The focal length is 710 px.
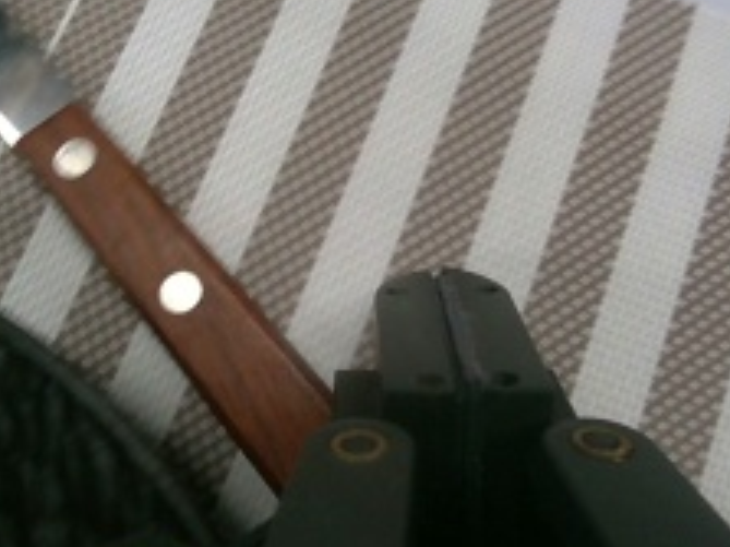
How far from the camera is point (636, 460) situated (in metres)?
0.067

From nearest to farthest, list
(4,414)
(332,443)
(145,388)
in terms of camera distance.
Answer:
(332,443), (4,414), (145,388)

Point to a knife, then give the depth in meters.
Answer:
[168, 286], 0.092 meters

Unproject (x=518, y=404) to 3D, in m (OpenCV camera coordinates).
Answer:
(0.016, 0.014, 0.074)

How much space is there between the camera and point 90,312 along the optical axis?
0.372 feet

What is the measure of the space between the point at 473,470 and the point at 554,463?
0.010m

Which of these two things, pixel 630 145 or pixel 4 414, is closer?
pixel 4 414

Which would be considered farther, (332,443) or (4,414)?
(4,414)

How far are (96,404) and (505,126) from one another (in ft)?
0.254

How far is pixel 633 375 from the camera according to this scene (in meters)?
0.111

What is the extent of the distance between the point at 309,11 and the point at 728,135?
0.075 metres

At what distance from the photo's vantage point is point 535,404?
0.244 feet

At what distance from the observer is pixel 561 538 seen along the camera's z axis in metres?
0.066

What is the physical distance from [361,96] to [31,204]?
0.058m

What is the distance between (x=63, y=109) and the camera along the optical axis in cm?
11.4

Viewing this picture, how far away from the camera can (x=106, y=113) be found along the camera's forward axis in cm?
12.1

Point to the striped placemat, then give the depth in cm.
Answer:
(689,171), 11.8 cm

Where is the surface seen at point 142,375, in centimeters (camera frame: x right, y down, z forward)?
(-3.5, 1.6, 11.1)

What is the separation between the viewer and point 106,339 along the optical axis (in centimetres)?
11.3
